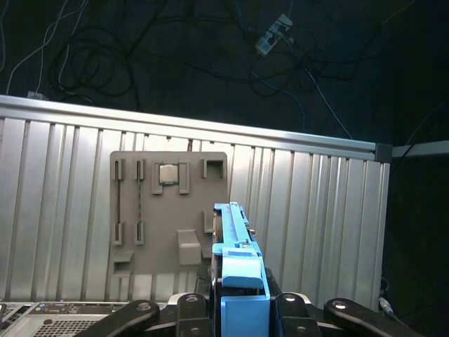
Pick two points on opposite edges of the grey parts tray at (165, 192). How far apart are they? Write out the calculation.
Real size ≈ 21.6 cm
Opposite edges: (168, 272), (169, 151)
Apparent size = √((169 − 168)² + (272 − 151)²) = 121 px
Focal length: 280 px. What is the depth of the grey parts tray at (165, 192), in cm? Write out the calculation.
Distance = focal length × real size / apparent size = 280 × 21.6 / 121 = 50.0 cm
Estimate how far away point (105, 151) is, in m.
0.487
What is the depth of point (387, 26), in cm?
148.5
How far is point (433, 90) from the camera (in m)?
1.528
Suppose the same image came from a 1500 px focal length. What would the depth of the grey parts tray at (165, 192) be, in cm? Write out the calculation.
Distance = focal length × real size / apparent size = 1500 × 21.6 / 121 = 267.8 cm
